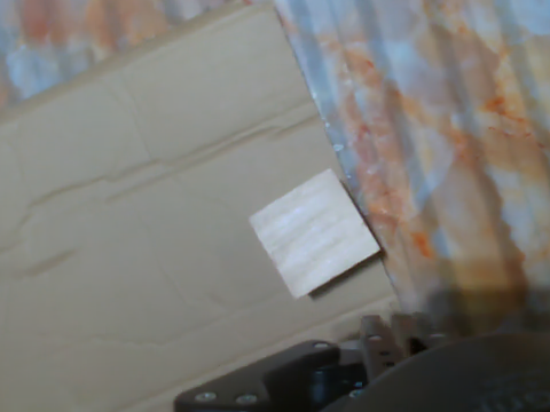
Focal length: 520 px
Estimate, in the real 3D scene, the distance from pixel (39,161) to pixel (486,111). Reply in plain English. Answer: As the crow flies, pixel (39,161) to pixel (486,111) is 328 mm.
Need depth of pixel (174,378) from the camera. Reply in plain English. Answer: The distance between the lens and pixel (174,378) is 379 mm.
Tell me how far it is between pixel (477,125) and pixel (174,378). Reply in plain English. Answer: The real-world distance between pixel (477,125) and pixel (174,378) is approximately 283 mm.
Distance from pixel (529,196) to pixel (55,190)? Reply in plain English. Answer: A string stretched from pixel (55,190) to pixel (529,196) would measure 343 mm.
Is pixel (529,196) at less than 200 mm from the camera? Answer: no
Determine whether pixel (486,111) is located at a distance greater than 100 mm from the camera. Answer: yes
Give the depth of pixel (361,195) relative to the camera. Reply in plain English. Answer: Seen from the camera, pixel (361,195) lies at a depth of 370 mm.
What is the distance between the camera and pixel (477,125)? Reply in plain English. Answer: In this image, the depth of pixel (477,125) is roughly 361 mm.
